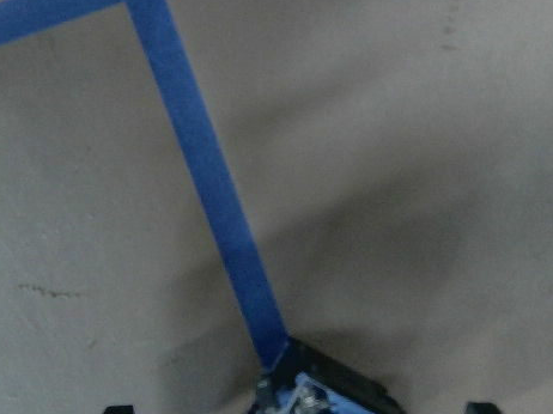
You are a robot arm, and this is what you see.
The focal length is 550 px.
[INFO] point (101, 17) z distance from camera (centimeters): 14.5
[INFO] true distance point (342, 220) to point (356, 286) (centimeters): 1.9
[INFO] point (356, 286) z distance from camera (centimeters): 15.9
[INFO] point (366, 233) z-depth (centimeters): 15.7
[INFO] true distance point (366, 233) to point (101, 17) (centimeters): 9.3
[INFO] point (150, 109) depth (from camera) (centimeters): 14.9
